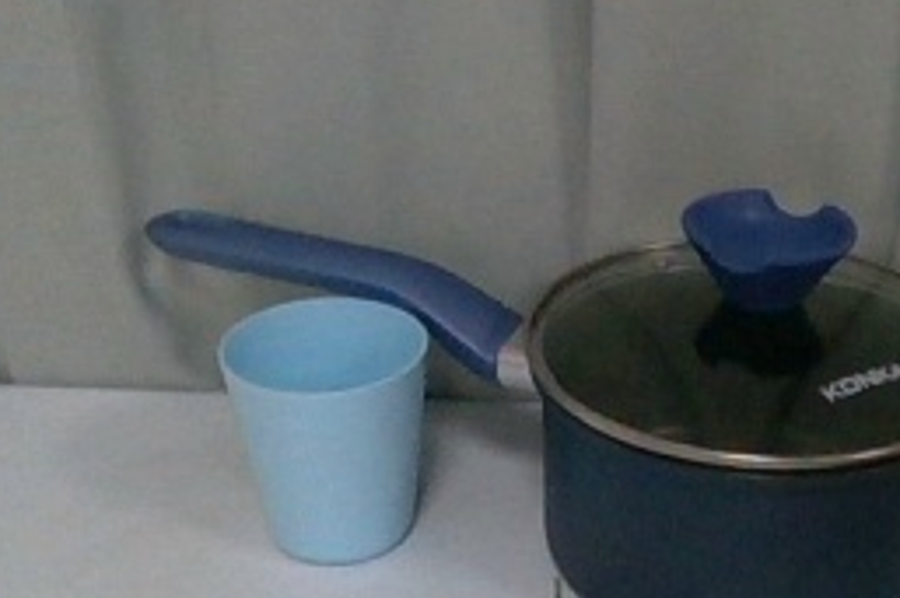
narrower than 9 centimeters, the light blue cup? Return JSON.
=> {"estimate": true}
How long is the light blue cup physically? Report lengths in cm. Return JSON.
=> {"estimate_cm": 10.2}
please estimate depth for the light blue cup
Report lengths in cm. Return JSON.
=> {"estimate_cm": 52.3}
